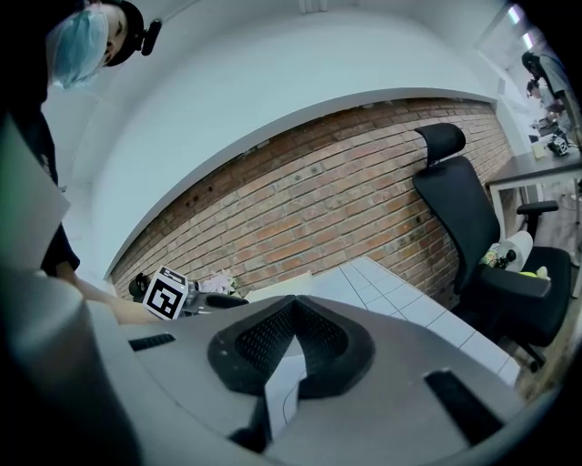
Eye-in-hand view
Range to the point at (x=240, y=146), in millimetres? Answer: I'd say 558 millimetres.
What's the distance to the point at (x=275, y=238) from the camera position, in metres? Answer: 0.648 metres.
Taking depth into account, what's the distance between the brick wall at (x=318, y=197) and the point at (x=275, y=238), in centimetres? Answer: 28.2 centimetres
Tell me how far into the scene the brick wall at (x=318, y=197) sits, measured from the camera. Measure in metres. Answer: The depth is 0.611 metres.
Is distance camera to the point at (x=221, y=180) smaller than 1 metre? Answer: yep
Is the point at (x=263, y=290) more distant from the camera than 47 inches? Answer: nope
